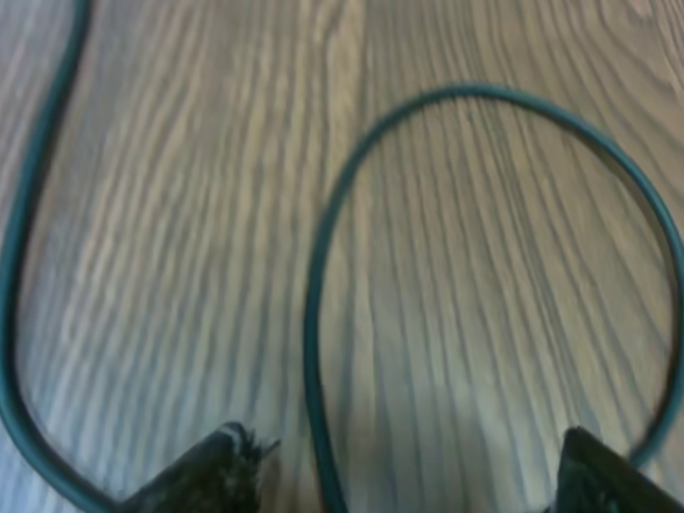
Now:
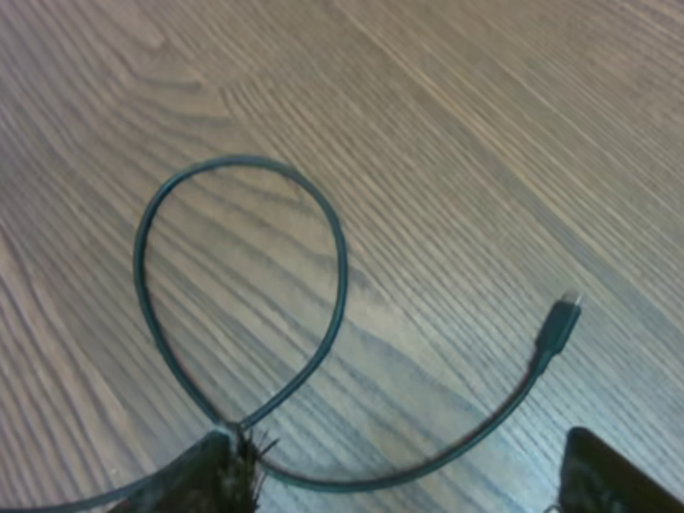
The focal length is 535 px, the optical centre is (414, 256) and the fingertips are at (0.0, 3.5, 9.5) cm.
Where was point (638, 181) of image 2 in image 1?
out of view
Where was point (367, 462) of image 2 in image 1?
out of view
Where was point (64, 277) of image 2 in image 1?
[404, 182]
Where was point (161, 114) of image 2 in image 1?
[613, 84]
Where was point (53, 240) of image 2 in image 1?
[416, 128]
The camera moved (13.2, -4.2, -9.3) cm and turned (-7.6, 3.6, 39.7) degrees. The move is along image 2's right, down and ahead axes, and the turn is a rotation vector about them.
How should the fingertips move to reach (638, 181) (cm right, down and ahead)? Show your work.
In image 1: out of view, so can't triangulate
Estimated depth ≈ 27.2 cm
Right of the camera = (x - centre x) * depth / focal length = (638 - 414) * 27.2 / 535 = 11.4 cm
Down from the camera = (y - centre y) * depth / focal length = (181 - 256) * 27.2 / 535 = -3.8 cm
From the fingertips = (right, down, depth) - fingertips = (11.4, -3.8, 27.2) - (0.0, 3.5, 9.5) = (11.4, -7.3, 17.7) cm
Between the fingers? no
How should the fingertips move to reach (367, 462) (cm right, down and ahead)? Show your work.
In image 1: out of view, so can't triangulate
Estimated depth ≈ 22.3 cm
Right of the camera = (x - centre x) * depth / focal length = (367 - 414) * 22.3 / 535 = -2.0 cm
Down from the camera = (y - centre y) * depth / focal length = (462 - 256) * 22.3 / 535 = 8.6 cm
From the fingertips = (right, down, depth) - fingertips = (-2.0, 8.6, 22.3) - (0.0, 3.5, 9.5) = (-2.0, 5.1, 12.8) cm
Between the fingers? no
